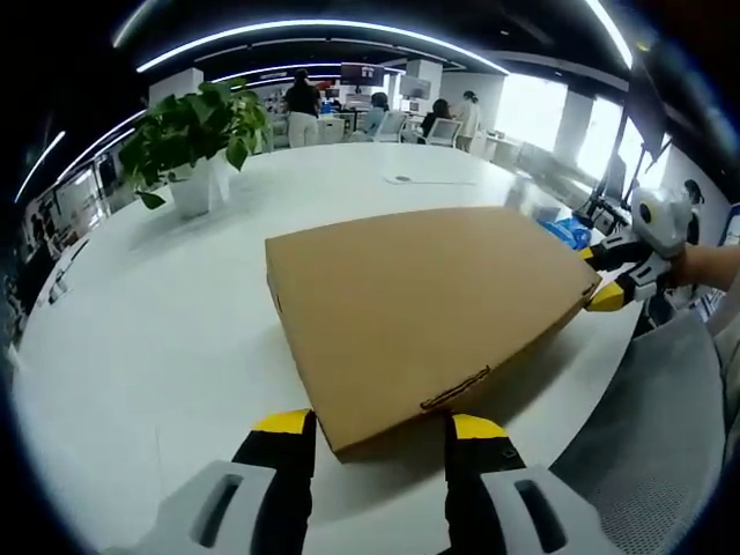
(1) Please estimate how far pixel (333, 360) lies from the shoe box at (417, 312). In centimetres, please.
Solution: 5.0
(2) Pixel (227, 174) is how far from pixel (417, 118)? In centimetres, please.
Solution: 345.4
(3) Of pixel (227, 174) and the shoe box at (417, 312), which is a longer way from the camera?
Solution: pixel (227, 174)
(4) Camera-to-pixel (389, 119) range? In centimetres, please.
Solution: 210.1
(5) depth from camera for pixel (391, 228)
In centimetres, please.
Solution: 18.2
